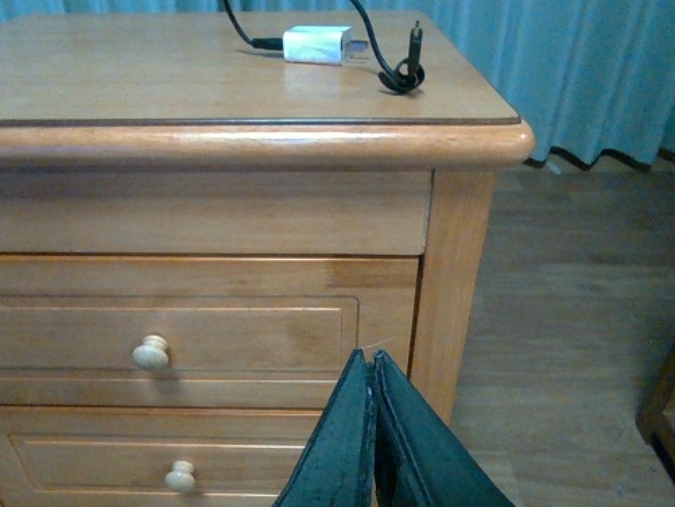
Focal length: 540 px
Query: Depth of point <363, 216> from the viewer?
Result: 0.321 m
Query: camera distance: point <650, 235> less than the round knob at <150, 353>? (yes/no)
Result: no
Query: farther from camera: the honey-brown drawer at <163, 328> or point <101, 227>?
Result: the honey-brown drawer at <163, 328>
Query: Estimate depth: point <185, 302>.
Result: 0.357 m
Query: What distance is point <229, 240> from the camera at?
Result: 0.327 m
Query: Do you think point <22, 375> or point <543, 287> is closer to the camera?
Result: point <22, 375>
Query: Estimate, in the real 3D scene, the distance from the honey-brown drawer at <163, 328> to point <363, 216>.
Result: 0.162 m
